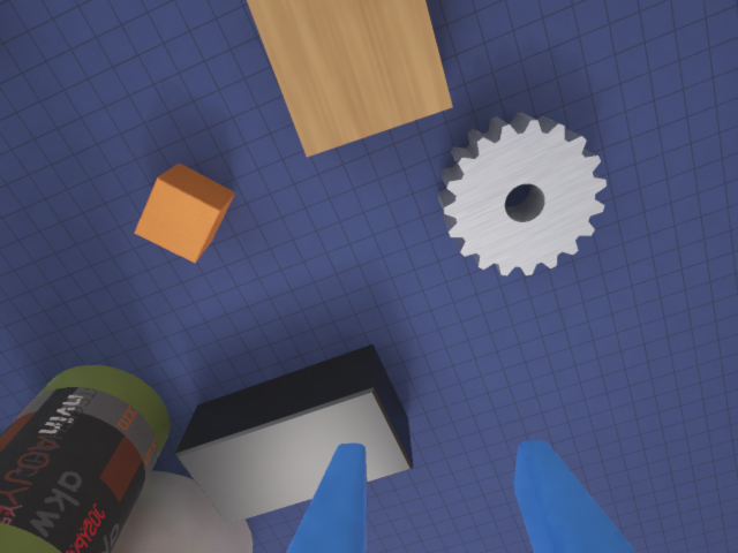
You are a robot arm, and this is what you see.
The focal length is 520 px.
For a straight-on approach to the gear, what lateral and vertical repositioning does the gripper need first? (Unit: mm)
right: 42 millimetres / up: 21 millimetres
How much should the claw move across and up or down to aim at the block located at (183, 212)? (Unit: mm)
left: 73 millimetres / up: 21 millimetres
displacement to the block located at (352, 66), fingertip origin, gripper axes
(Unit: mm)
left: 19 millimetres / up: 64 millimetres / forward: 82 millimetres
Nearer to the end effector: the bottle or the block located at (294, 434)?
the block
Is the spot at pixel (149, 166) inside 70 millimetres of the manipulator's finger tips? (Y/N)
N
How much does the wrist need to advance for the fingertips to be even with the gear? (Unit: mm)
91 millimetres
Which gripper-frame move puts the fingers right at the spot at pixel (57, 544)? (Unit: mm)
left: 105 millimetres / down: 63 millimetres / forward: 31 millimetres
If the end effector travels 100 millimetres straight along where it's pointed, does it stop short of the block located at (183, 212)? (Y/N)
N
